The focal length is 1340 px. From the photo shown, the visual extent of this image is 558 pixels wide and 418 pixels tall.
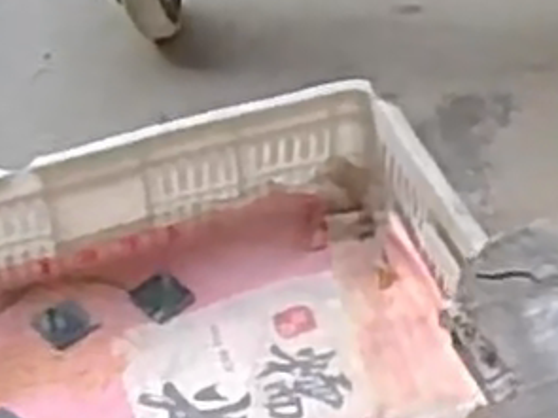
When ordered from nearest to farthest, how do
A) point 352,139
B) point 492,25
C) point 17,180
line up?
point 17,180
point 352,139
point 492,25

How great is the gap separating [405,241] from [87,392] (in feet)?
1.120

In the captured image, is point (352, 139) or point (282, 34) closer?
point (352, 139)

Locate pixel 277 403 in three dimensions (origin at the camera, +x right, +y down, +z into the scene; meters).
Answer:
(-0.002, 0.179, 1.229)

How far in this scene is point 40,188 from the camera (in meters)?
1.237

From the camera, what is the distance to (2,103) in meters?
1.447

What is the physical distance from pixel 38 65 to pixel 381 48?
40.1 cm

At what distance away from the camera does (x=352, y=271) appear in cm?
132.5

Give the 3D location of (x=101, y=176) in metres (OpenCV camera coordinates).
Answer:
(-0.169, -0.031, 1.260)

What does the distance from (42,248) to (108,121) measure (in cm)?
23.8

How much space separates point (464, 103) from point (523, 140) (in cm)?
8.5

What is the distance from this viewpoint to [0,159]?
4.625ft

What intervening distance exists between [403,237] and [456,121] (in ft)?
0.776

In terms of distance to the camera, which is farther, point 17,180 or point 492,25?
point 492,25

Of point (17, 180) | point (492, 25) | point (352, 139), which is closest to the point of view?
point (17, 180)

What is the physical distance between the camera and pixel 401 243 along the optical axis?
4.326ft

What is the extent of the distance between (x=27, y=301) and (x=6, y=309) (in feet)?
0.077

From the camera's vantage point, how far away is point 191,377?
124.9cm

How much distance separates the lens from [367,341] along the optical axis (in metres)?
1.265

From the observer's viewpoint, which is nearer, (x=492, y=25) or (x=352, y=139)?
(x=352, y=139)

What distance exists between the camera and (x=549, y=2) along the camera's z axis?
1598 millimetres

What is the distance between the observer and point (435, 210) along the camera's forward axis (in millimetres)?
1237

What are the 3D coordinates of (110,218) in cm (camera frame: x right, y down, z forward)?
(-16.5, 0.9, 130.3)
